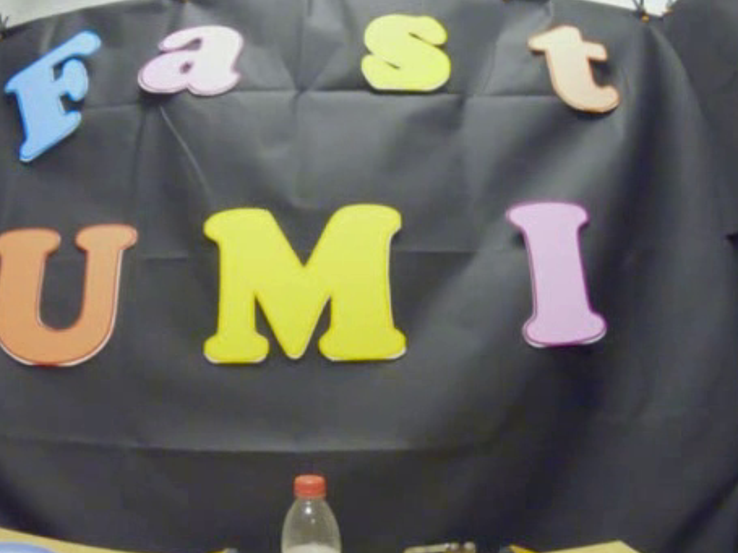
Find the distance between the surface at x=735, y=448 and the camera.
=> 80 cm.
Of the surface at x=638, y=47 and the surface at x=148, y=331, which sits deeper in the scene?
=> The surface at x=638, y=47.
what is distance of the surface at x=328, y=46 to the camera
=> 106 cm.
From the camera, how far is the surface at x=596, y=93?
=> 105 cm.
How far from the camera would you say the surface at x=623, y=130 is?
=> 101 cm.
What distance is the surface at x=652, y=62 from the camera at?
=> 105 cm.
Distance from the surface at x=596, y=93 to the surface at x=638, y=47?
=> 24 cm.
